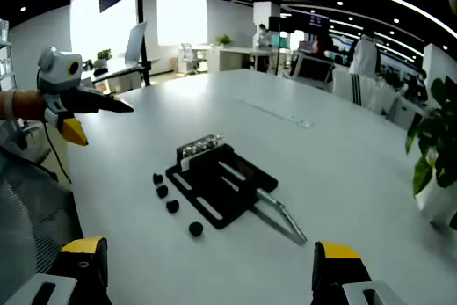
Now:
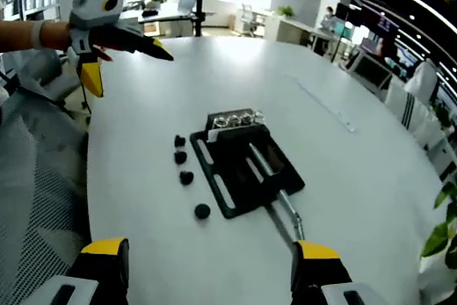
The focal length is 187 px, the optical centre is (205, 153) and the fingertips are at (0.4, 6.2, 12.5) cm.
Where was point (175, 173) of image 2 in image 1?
[161, 205]
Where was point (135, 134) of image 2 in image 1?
[117, 182]
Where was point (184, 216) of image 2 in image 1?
[179, 238]
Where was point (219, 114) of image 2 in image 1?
[186, 146]
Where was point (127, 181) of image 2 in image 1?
[121, 223]
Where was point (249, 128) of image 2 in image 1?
[214, 150]
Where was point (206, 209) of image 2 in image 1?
[199, 226]
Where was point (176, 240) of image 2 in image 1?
[179, 260]
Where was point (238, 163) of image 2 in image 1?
[214, 182]
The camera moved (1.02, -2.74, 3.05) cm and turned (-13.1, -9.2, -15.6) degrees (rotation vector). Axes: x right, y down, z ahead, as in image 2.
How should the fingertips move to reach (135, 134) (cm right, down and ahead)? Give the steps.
In image 1: (117, 182)
Lens distortion: too large to triangulate
Depth: about 30.1 cm
Right of the camera: about -11.8 cm
Down from the camera: about -3.2 cm
Offset = (right, down, depth) - fingertips = (-11.8, -3.2, 30.1) - (0.4, 6.2, 12.5) = (-12.2, -9.4, 17.6) cm
Would closing now pinch that exact spot? no
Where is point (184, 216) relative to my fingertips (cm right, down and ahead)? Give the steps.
In image 1: (179, 238)
Lens distortion: too large to triangulate
Depth: about 21.8 cm
Right of the camera: about -2.6 cm
Down from the camera: about 7.7 cm
Offset = (right, down, depth) - fingertips = (-2.6, 7.7, 21.8) - (0.4, 6.2, 12.5) = (-3.0, 1.5, 9.3) cm
Would closing now pinch that exact spot? no
